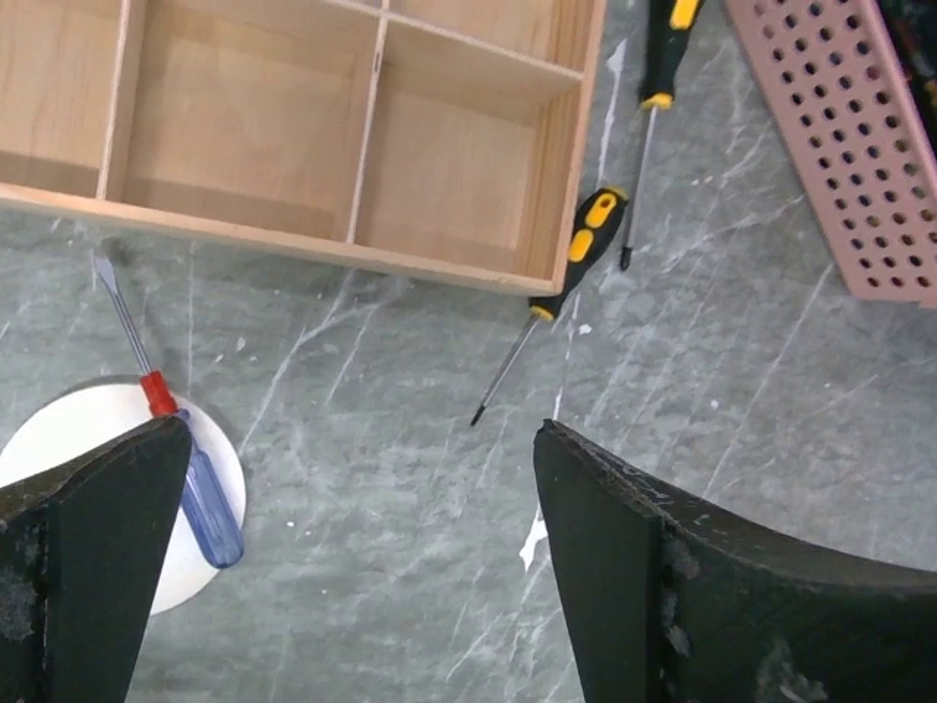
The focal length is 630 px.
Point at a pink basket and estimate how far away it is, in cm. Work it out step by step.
Position in the image: (817, 47)
Endpoints: (806, 187), (923, 130)
Size in pixels = sqrt((923 - 806)^2 + (187 - 130)^2) = 130 px
Actual size: about 7.6 cm
Depth = focal length * actual size / size in pixels = 630 * 7.6 / 130 = 36.8 cm
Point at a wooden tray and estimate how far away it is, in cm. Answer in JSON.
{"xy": [352, 132], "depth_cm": 31.8}
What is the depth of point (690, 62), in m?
0.392
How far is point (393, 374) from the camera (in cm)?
35.6
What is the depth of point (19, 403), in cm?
30.6
